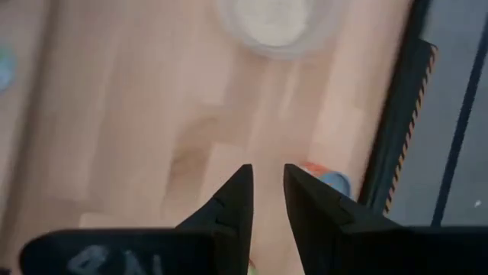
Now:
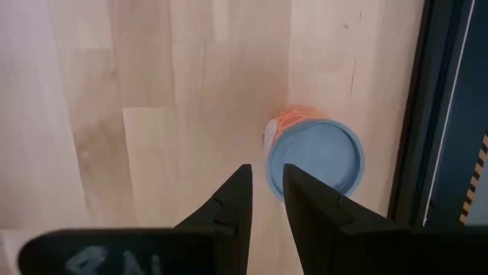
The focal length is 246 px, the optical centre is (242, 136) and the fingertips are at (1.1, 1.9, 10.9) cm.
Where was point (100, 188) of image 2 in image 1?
[176, 192]
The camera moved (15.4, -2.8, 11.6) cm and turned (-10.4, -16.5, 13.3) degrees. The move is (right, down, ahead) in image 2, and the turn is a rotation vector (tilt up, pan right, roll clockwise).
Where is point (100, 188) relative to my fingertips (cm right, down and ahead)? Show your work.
Same point in image 1: (176, 192)
Lens distortion: small
With the camera's turn undone = (176, 192) rotated by (10.4, 16.5, -13.3) degrees = (257, 150)
Shift in x = 257 - 100 = 157 px
Pixels from centre = 257 - 242 = 15 px
Depth = (focal length * move right - pixels from centre * move ahead) / shift = (246 * 15.4 - 15 * 11.6) / 157 = (3788.4 - 174) / 157 = 3614.4 / 157 = 23.0 cm
Right of the camera ~ -13.5 cm
Down from the camera ~ 4.9 cm
From the fingertips = (right, down, depth) - fingertips = (-13.5, 4.9, 23.0) - (1.1, 1.9, 10.9) = (-14.6, 3.0, 12.1) cm
Between the fingers? no
